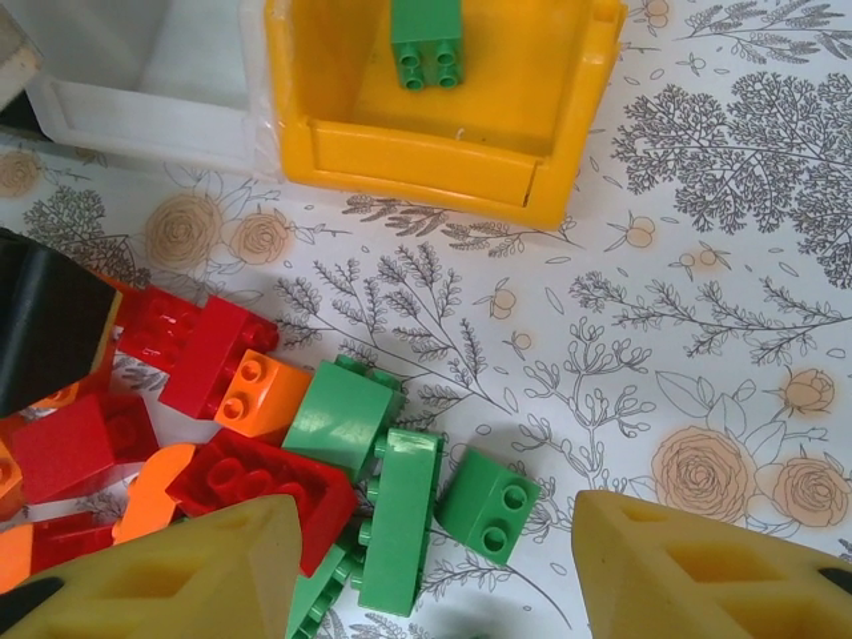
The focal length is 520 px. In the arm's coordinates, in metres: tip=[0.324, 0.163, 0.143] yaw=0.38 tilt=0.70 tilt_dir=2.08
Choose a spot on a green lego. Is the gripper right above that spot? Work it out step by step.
Green lego: pixel (486, 505)
Where the gripper would land: (466, 483)
Offset right in the picture ≈ 0.007 m
Offset up in the picture ≈ -0.007 m
Picture right, in the arm's axes = (cos(yaw), sin(yaw)) = (cos(0.38), sin(0.38)) = (0.929, 0.371)
Picture up, in the arm's axes = (-sin(yaw), cos(yaw)) = (-0.371, 0.929)
Move = offset right · picture right + offset up · picture up = 0.007 · (0.929, 0.371) + (-0.007) · (-0.371, 0.929) = (0.009, -0.004) m
Goal = tip + move = (0.324, 0.163) + (0.009, -0.004) = (0.333, 0.159) m
Length of the move = √(0.009² + (-0.004)²) = 0.010 m
Lined up (within 0.02 m)? 0.010 < 0.02, so yes
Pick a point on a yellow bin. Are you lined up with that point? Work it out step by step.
Yellow bin: pixel (493, 127)
Where the gripper would land: (466, 483)
Offset right in the picture ≈ 0.018 m
Offset up in the picture ≈ 0.162 m
Picture right, in the arm's axes = (cos(yaw), sin(yaw)) = (cos(0.38), sin(0.38)) = (0.929, 0.371)
Picture up, in the arm's axes = (-sin(yaw), cos(yaw)) = (-0.371, 0.929)
Move = offset right · picture right + offset up · picture up = 0.018 · (0.929, 0.371) + 0.162 · (-0.371, 0.929) = (-0.043, 0.157) m
Goal = tip + move = (0.324, 0.163) + (-0.043, 0.157) = (0.281, 0.320) m
Length of the move = √((-0.043)² + 0.157²) = 0.163 m
Lined up (within 0.02 m)? 0.163 ≥ 0.02, so no
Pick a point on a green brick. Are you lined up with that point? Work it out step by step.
Green brick: pixel (394, 538)
Where the gripper would land: (466, 483)
Offset right in the picture ≈ -0.026 m
Offset up in the picture ≈ -0.019 m
Picture right, in the arm's axes = (cos(yaw), sin(yaw)) = (cos(0.38), sin(0.38)) = (0.929, 0.371)
Picture up, in the arm's axes = (-sin(yaw), cos(yaw)) = (-0.371, 0.929)
Move = offset right · picture right + offset up · picture up = -0.026 · (0.929, 0.371) + (-0.019) · (-0.371, 0.929) = (-0.017, -0.027) m
Goal = tip + move = (0.324, 0.163) + (-0.017, -0.027) = (0.307, 0.136) m
Length of the move = √((-0.017)² + (-0.027)²) = 0.032 m
Lined up (within 0.02 m)? 0.032 ≥ 0.02, so no
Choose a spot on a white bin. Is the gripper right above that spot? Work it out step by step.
White bin: pixel (147, 79)
Where the gripper would land: (466, 483)
Offset right in the picture ≈ -0.165 m
Offset up in the picture ≈ 0.210 m
Picture right, in the arm's axes = (cos(yaw), sin(yaw)) = (cos(0.38), sin(0.38)) = (0.929, 0.371)
Picture up, in the arm's axes = (-sin(yaw), cos(yaw)) = (-0.371, 0.929)
Move = offset right · picture right + offset up · picture up = -0.165 · (0.929, 0.371) + 0.210 · (-0.371, 0.929) = (-0.231, 0.134) m
Goal = tip + move = (0.324, 0.163) + (-0.231, 0.134) = (0.093, 0.297) m
Length of the move = √((-0.231)² + 0.134²) = 0.267 m
Lined up (within 0.02 m)? 0.267 ≥ 0.02, so no
